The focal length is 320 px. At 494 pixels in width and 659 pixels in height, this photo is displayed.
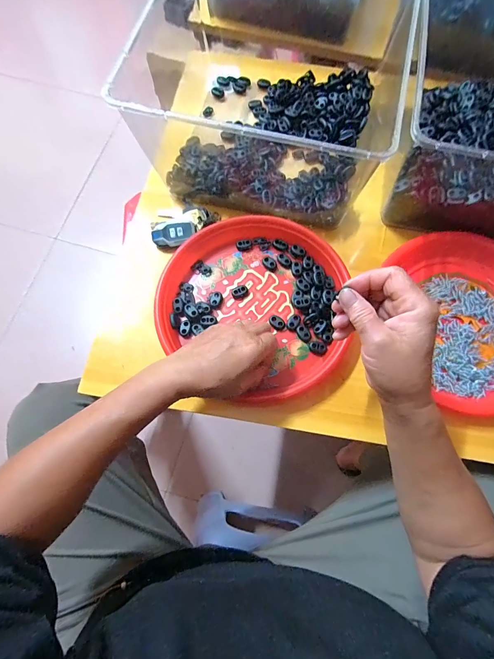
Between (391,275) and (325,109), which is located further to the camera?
(325,109)

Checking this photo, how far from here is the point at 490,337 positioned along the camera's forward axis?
38.7 centimetres

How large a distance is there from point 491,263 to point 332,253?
0.698 feet

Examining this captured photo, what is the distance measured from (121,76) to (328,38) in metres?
0.814

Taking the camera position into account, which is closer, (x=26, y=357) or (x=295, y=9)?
(x=295, y=9)

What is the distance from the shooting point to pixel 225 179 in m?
0.431

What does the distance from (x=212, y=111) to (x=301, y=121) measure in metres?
0.145

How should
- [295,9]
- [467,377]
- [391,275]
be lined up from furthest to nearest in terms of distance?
[295,9], [467,377], [391,275]

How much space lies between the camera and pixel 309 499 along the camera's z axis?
2.476 feet

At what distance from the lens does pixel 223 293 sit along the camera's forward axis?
1.359 feet

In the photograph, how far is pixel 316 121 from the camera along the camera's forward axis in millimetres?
490

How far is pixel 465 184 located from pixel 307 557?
0.495 meters

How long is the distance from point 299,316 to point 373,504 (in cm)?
26.2

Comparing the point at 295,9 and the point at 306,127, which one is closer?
the point at 306,127

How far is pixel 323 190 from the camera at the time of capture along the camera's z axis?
1.464 ft

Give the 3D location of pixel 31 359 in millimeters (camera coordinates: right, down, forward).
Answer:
(-614, 89, 924)

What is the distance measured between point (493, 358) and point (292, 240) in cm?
29.4

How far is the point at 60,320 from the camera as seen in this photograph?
37.68 inches

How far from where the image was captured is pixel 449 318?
39.5 centimetres

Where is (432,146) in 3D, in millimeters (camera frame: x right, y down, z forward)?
(180, -176, 310)

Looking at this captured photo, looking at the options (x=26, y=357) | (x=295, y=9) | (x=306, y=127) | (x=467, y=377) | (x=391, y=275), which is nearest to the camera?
(x=391, y=275)

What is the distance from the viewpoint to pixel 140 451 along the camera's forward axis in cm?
52.7

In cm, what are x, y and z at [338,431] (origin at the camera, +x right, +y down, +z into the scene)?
(10.7, 12.0, 35.9)
